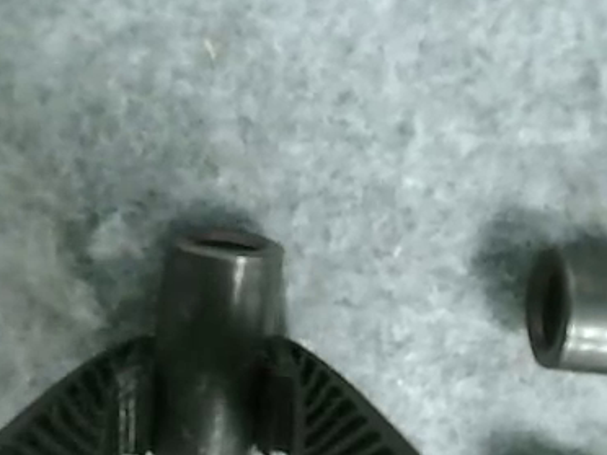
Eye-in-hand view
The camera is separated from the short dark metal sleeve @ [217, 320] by 10.5 centimetres.
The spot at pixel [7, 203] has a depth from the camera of 11.8 centimetres.
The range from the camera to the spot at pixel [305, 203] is 11.8 centimetres.
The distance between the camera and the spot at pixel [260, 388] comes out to 11.2 centimetres.
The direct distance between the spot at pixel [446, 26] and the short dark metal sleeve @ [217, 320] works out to 5.7 centimetres.
